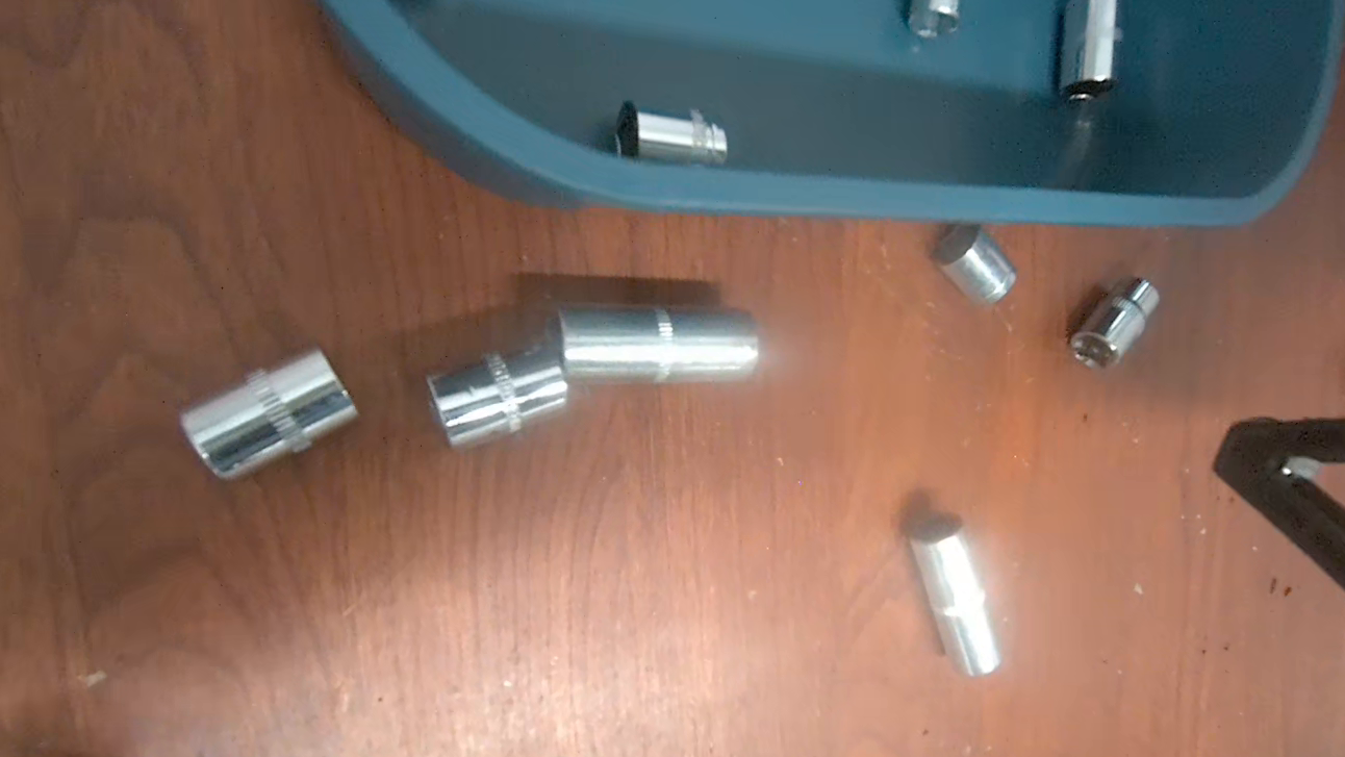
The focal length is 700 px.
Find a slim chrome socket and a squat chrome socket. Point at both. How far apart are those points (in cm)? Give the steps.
Slim chrome socket: pixel (498, 396), depth ≈ 14.1 cm
Squat chrome socket: pixel (261, 422), depth ≈ 12.4 cm
Gap across the image ≈ 3.6 cm
Depth gap = 14.1 - 12.4 = 1.7 cm
Total distance = sqrt(gap across the image^2 + depth gap^2) = sqrt(3.6^2 + 1.7^2) = 4.0 cm
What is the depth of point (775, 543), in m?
0.198
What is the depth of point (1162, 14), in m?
0.216
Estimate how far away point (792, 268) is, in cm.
19.0
